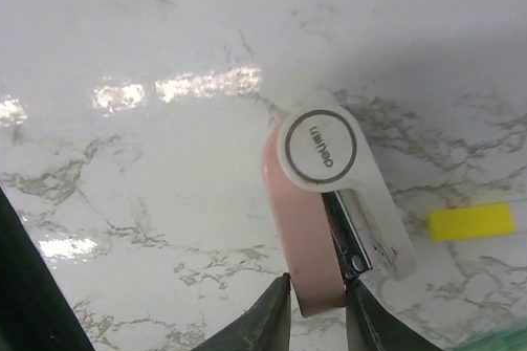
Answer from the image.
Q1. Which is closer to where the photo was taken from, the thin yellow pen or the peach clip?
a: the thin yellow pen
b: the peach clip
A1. b

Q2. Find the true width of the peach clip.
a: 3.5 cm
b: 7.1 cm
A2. a

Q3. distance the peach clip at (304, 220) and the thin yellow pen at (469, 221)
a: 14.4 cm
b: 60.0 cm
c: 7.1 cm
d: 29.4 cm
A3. c

